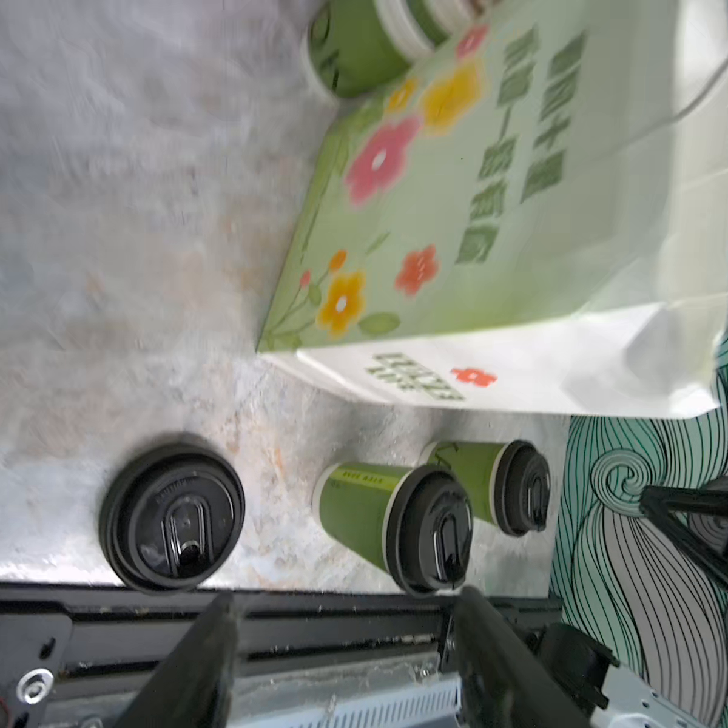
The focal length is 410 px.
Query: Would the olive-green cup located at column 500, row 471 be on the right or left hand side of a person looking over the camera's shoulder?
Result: right
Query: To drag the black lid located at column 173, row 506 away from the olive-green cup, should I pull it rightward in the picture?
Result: no
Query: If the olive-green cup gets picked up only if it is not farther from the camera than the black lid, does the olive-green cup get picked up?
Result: no
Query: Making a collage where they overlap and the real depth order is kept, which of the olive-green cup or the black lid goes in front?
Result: the black lid
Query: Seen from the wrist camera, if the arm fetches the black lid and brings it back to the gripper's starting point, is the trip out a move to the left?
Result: yes
